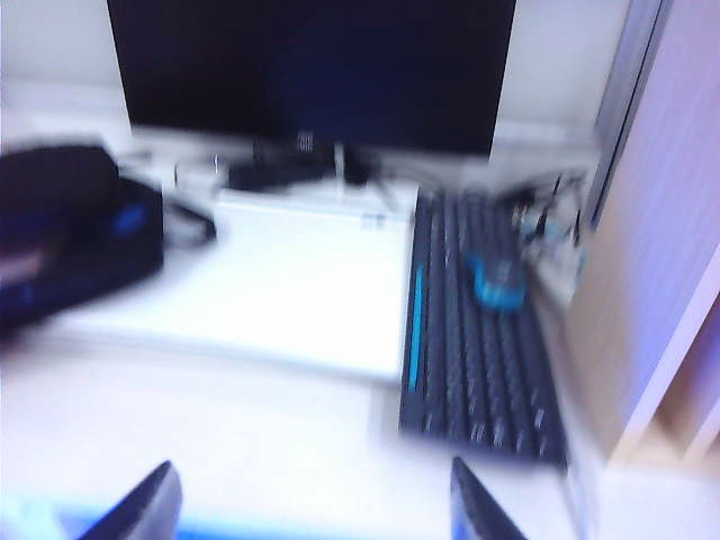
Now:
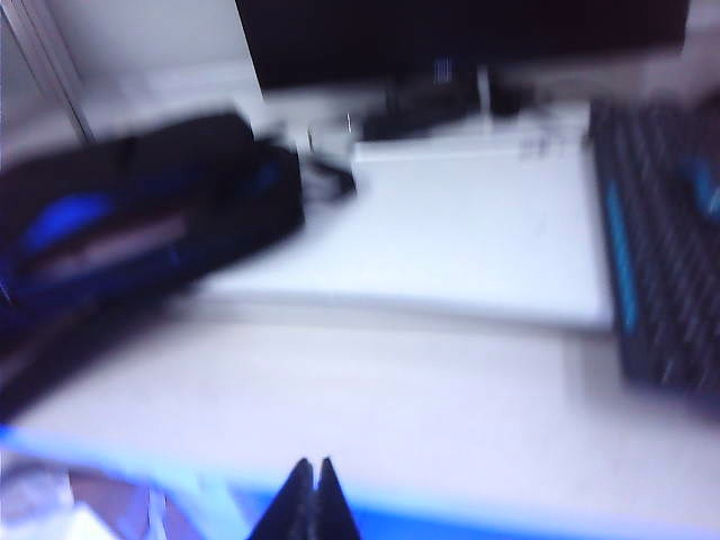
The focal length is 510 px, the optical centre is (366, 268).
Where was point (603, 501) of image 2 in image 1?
[379, 516]
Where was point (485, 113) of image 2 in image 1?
[339, 178]
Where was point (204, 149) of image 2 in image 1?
[67, 185]
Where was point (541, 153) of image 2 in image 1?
[378, 225]
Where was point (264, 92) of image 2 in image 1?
[133, 124]
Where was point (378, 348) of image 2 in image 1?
[221, 388]
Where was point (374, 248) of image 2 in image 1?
[226, 297]
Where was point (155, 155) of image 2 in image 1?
[14, 184]
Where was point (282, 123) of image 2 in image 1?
[148, 154]
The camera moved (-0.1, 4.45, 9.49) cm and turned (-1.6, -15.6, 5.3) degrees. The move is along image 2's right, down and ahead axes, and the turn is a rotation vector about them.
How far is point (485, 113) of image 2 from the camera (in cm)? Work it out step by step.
Same point in image 1: (339, 178)
Lens distortion: small
Corrected for the turn = (339, 178) rotated by (1.6, 15.6, -5.3) degrees = (471, 158)
Shift in y = 158 − 113 = 45 px
Pixels from centre = 158 − 268 = -110 px
Depth = (focal length × move down − pixels from centre × move ahead) ÷ shift = (510 × 4.45 − (-110) × 9.49) ÷ 45 = (2269.5 − (-1043.9)) ÷ 45 = 3313.4 ÷ 45 = 73.6 cm
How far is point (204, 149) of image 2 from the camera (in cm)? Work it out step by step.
Same point in image 1: (67, 185)
Lens distortion: small
Corrected for the turn = (67, 185) rotated by (1.6, 15.6, -5.3) degrees = (224, 199)
Shift in y = 199 − 149 = 50 px
Pixels from centre = 199 − 268 = -69 px
Depth = (focal length × move down − pixels from centre × move ahead) ÷ shift = (510 × 4.45 − (-69) × 9.49) ÷ 50 = (2269.5 − (-654.81)) ÷ 50 = 2924.31 ÷ 50 = 58.5 cm
